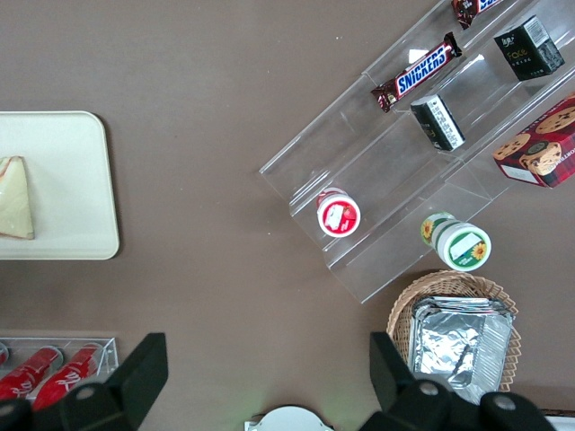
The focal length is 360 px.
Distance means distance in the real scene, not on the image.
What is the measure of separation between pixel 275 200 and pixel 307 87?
0.188 metres

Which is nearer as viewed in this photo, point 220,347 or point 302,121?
point 302,121

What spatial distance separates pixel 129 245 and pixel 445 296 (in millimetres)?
548

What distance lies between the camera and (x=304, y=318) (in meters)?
0.654

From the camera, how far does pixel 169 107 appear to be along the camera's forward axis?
56.5 cm

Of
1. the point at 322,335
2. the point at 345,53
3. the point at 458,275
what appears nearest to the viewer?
the point at 345,53

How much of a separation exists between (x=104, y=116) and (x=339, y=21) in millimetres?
392

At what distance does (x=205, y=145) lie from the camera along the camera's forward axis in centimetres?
57.8

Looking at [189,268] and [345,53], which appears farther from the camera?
[189,268]

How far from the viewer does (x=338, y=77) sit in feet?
1.805

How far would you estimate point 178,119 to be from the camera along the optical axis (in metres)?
0.569

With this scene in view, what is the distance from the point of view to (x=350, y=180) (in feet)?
1.928

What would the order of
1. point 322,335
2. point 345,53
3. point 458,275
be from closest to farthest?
point 345,53
point 458,275
point 322,335

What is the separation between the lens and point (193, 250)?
0.624 m

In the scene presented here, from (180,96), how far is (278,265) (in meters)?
0.321

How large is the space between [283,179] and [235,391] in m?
0.427

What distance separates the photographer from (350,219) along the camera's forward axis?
0.413 meters

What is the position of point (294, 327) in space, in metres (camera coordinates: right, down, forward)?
(0.002, 0.212, 0.659)

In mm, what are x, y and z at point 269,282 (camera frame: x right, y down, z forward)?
(-41, 124, 637)

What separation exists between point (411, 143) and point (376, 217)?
0.133m

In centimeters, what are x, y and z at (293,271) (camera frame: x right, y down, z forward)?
(0.1, 10.4, 63.2)

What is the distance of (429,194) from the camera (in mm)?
577
